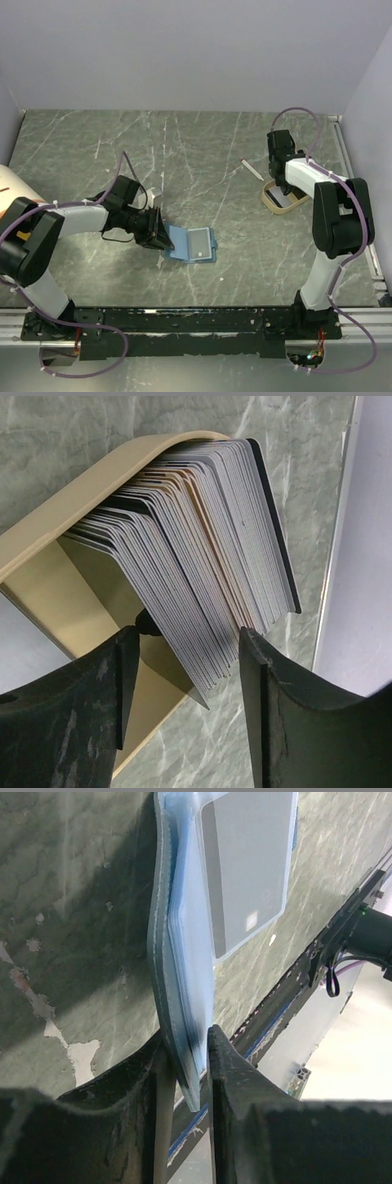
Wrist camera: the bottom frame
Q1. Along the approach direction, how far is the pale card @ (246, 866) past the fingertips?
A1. 0.068 m

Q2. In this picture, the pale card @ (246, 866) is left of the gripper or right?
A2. right

